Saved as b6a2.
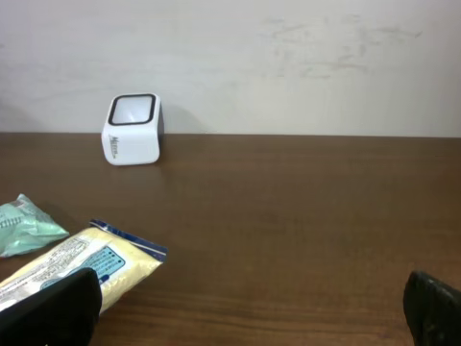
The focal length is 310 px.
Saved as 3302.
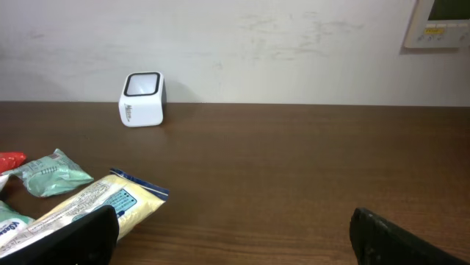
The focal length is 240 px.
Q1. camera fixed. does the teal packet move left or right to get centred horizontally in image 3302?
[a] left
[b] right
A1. b

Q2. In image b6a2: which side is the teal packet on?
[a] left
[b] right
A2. a

